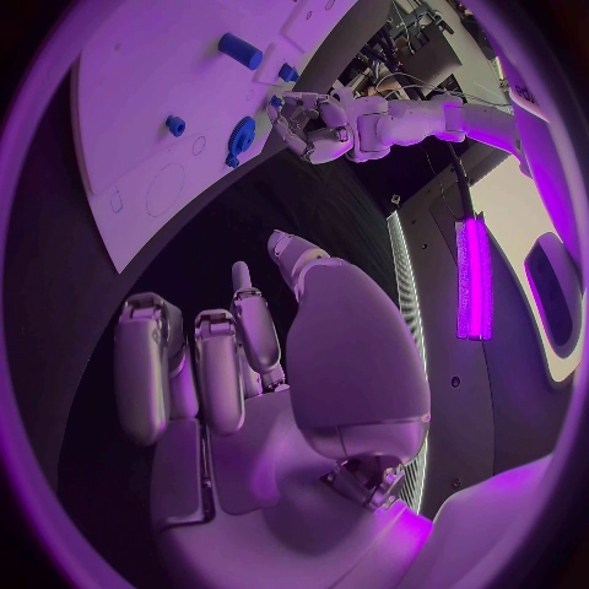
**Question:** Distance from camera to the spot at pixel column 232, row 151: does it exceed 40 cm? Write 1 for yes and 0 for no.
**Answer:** 0

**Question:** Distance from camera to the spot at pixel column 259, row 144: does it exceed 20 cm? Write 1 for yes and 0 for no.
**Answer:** 1

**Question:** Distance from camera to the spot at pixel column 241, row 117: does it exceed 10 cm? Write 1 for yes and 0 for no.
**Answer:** 1

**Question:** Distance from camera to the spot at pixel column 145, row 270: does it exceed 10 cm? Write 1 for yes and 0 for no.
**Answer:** 1

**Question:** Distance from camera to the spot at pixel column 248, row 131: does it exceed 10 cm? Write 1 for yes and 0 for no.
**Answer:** 1

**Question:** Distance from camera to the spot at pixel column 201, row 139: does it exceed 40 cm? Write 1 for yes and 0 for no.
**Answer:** 0

